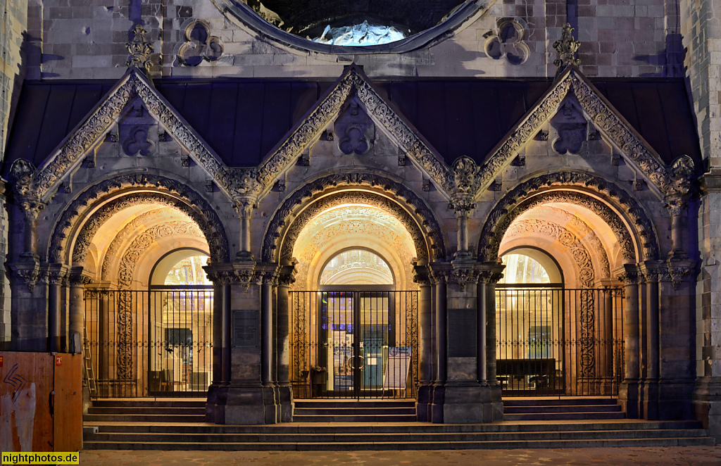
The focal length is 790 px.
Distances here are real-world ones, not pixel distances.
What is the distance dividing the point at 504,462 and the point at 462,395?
2.94 metres

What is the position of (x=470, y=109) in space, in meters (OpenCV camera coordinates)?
(2.60, -2.92, 18.61)

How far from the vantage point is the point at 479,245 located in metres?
17.3

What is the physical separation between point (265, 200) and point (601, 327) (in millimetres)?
9364

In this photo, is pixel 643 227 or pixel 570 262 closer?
pixel 643 227

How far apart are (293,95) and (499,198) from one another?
5483 millimetres

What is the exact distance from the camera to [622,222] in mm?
17953

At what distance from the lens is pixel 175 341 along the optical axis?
22812 millimetres

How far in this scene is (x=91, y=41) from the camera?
19.4 meters

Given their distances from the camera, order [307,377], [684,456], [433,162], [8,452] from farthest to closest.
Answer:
1. [307,377]
2. [433,162]
3. [684,456]
4. [8,452]

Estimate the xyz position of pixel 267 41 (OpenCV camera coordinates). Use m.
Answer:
(-2.27, -4.71, 19.36)

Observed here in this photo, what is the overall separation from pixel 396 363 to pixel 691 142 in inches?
352

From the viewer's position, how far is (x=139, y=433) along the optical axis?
1614 cm

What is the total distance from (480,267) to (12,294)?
33.7ft

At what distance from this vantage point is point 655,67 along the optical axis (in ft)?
63.2

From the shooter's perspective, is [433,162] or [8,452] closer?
[8,452]

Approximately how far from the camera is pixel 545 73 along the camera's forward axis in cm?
1934

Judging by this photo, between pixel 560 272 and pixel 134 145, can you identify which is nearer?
pixel 134 145

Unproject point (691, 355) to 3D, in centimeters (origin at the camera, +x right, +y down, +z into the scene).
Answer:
(719, 266, 1714)

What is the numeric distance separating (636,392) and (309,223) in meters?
9.03

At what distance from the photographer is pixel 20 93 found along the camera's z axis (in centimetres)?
1886

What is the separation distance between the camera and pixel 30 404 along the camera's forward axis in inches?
517

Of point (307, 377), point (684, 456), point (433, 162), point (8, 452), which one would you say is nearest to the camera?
point (8, 452)
